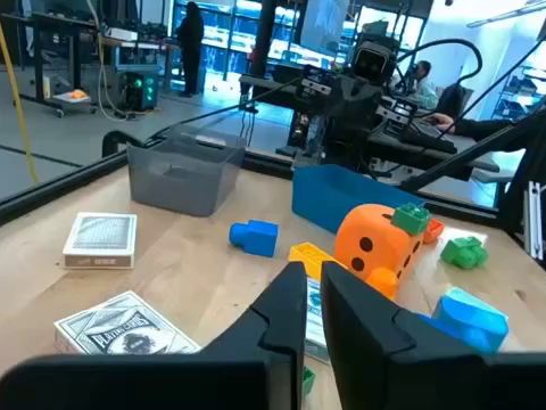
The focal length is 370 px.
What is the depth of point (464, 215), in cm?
73.2
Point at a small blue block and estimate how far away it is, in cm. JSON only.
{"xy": [465, 317], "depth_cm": 36.2}
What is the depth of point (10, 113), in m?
3.711
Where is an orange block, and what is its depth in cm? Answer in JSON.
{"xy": [377, 248], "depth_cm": 40.8}
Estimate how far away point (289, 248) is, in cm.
49.0
